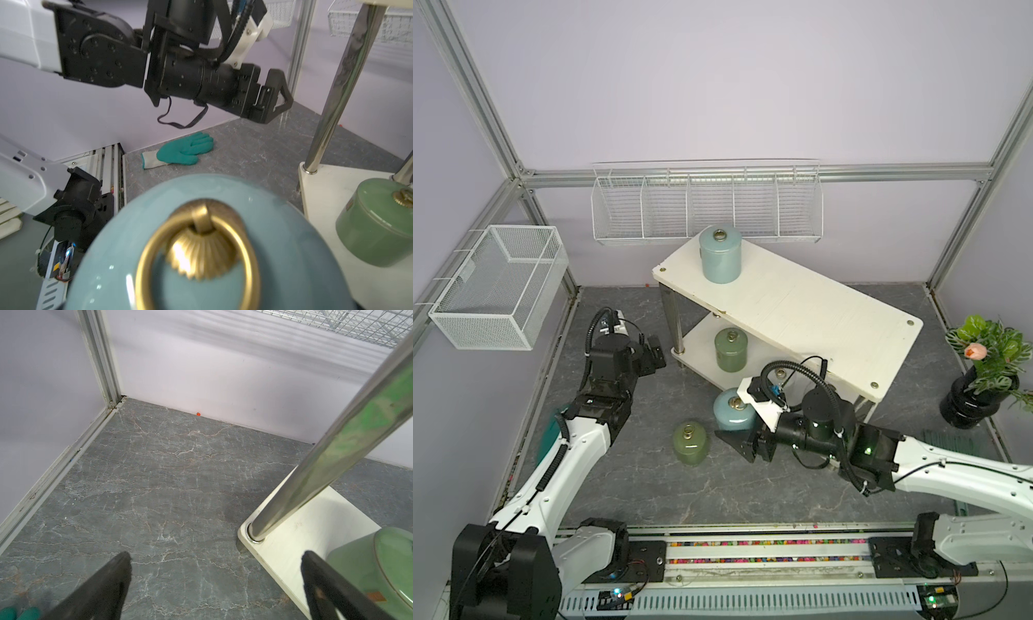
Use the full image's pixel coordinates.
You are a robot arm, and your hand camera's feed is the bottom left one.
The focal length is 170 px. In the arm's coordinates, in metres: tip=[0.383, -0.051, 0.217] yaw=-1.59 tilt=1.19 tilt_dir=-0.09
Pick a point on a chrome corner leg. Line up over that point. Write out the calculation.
Chrome corner leg: pixel (338, 444)
Going straight down, the gripper lands at: (186, 599)
Offset right in the image ~ 0.080 m
Offset up in the image ~ 0.062 m
Image right, in the arm's axes = (cos(yaw), sin(yaw)) = (cos(-1.59), sin(-1.59)) = (-0.019, -1.000)
Image up, in the arm's axes = (-sin(yaw), cos(yaw)) = (1.000, -0.019)
Move = offset right * image right + offset up * image up = 0.080 * (-0.019, -1.000) + 0.062 * (1.000, -0.019) = (0.060, -0.081) m
Target = tip + move = (0.383, -0.051) + (0.060, -0.081) = (0.443, -0.132) m
Distance to move = sqrt(0.060**2 + (-0.081)**2) = 0.101 m
Lined up already (within 0.02 m)? 0.101 >= 0.02, so no
